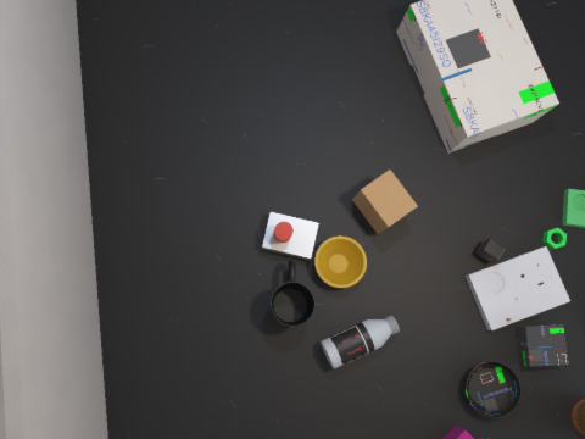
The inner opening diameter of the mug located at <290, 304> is 2.7 in.
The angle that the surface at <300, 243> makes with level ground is 0°.
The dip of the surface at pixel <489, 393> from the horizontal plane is 0°.
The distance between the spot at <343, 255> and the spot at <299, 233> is 3.5 in.
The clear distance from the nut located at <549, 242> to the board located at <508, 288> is 0.3 in.
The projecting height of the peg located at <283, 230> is 1.6 in.
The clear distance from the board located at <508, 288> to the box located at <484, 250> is 0.3 in.
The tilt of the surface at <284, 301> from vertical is 90°.
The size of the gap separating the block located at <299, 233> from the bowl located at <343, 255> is 0.3 in.
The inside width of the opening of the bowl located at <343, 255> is 3.1 in.
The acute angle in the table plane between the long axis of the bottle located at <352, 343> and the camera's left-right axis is 25°.
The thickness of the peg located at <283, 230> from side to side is 1.2 in.
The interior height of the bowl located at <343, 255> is 1.3 in.
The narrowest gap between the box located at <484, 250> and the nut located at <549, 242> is 3.4 in.
